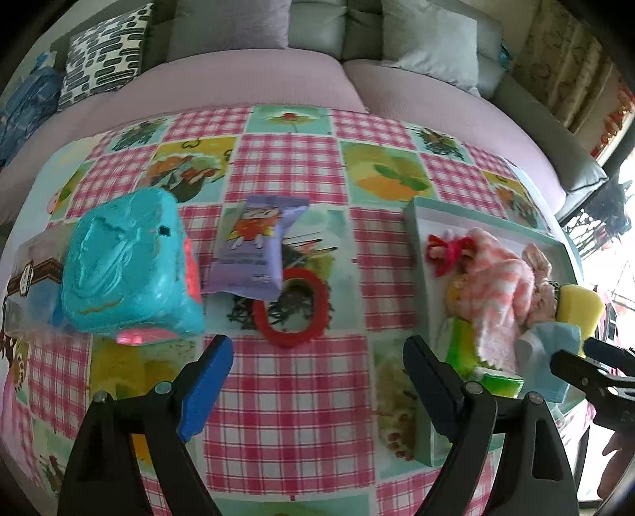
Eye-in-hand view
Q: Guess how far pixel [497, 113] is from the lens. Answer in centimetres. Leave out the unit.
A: 54.9
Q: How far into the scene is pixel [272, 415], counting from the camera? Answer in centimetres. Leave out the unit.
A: 14.7
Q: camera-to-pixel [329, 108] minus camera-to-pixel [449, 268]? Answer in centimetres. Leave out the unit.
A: 16.5
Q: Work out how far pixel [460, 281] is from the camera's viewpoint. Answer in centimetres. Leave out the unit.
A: 18.7
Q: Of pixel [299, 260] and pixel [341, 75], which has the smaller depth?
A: pixel [299, 260]
